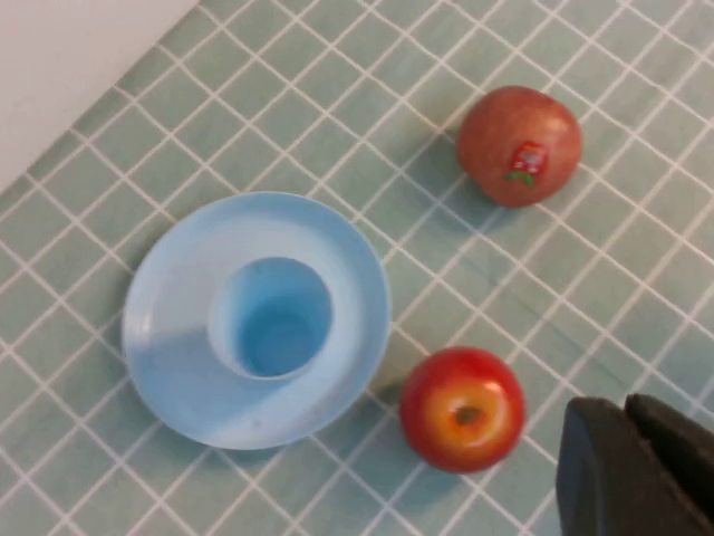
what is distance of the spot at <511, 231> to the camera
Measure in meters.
0.514 meters
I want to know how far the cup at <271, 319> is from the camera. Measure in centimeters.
47.3 centimeters
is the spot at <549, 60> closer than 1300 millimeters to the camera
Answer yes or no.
yes
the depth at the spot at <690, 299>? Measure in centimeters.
49.6 centimeters
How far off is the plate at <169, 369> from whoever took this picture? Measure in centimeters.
48.3 centimeters
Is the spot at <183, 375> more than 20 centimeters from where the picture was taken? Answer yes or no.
yes
